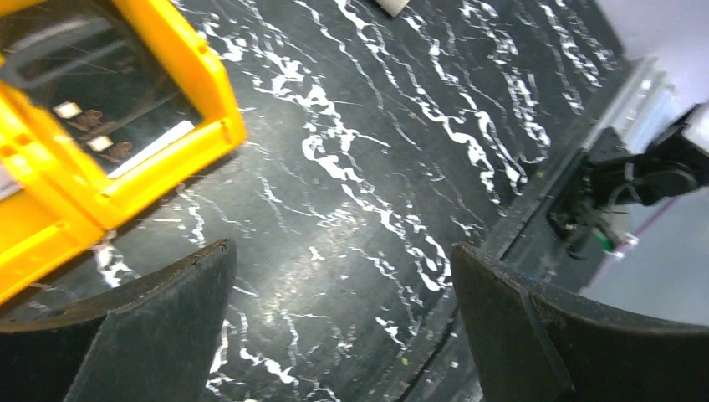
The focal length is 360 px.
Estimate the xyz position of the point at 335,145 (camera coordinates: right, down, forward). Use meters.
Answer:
(-0.012, -0.057, 0.351)

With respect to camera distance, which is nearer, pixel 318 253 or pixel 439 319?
pixel 318 253

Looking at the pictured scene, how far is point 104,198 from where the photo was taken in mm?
227

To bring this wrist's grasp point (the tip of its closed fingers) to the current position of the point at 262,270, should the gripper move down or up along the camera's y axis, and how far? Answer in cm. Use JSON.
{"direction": "down", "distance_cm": 3.9}

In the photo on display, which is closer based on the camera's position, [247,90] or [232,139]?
[232,139]

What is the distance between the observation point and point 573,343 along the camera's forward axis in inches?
2.71

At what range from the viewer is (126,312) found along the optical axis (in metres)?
0.076

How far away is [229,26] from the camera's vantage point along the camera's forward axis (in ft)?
1.059

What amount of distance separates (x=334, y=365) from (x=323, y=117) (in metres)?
0.231

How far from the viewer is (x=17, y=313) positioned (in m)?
0.242

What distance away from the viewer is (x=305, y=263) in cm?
32.6

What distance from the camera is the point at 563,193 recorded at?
1.536 feet

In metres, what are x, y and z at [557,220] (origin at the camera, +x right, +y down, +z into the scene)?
(0.265, 0.020, 0.454)

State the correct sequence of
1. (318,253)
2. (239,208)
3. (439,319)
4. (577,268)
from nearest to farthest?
(239,208) < (318,253) < (439,319) < (577,268)

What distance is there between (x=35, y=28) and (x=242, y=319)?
265 mm

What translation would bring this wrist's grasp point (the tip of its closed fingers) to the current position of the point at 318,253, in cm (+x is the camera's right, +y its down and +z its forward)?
(-2.4, 2.7, 18.2)

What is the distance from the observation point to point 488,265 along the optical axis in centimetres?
11.2

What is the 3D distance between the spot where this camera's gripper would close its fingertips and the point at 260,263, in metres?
0.179

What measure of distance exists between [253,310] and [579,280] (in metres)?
0.416

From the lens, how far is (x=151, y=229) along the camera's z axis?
0.280 metres

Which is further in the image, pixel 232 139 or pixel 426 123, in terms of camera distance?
pixel 426 123

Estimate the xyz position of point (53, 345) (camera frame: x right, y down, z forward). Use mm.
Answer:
(-47, 23, 57)

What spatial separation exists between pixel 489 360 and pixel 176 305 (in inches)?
3.64

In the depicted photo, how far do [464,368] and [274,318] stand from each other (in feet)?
0.707

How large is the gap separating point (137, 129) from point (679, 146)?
0.512 m

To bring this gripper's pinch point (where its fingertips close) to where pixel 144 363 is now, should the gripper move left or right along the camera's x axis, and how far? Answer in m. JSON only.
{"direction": "left", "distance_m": 0.045}

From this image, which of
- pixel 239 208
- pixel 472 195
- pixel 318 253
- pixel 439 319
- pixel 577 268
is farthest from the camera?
pixel 577 268
